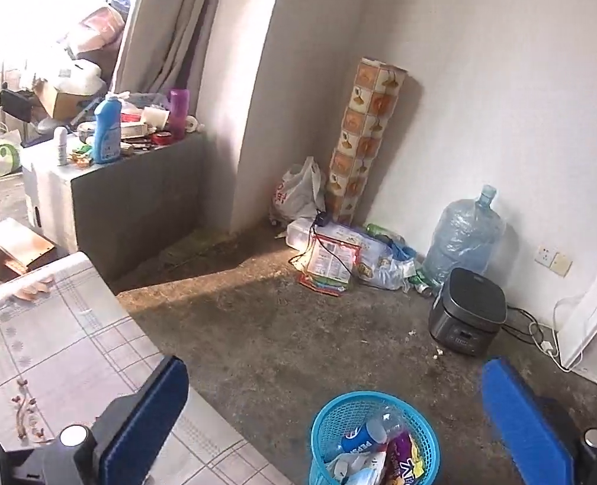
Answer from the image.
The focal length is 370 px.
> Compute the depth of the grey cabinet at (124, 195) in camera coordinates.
Roughly 39.3 inches
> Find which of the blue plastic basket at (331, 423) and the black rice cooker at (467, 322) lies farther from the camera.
The black rice cooker
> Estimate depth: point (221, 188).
Roughly 55.0 inches
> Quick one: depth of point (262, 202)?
Roughly 60.8 inches
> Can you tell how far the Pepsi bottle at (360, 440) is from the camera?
Roughly 25.7 inches
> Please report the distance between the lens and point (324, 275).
Roughly 52.8 inches
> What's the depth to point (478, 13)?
Roughly 45.7 inches
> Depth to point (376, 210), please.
Roughly 68.2 inches
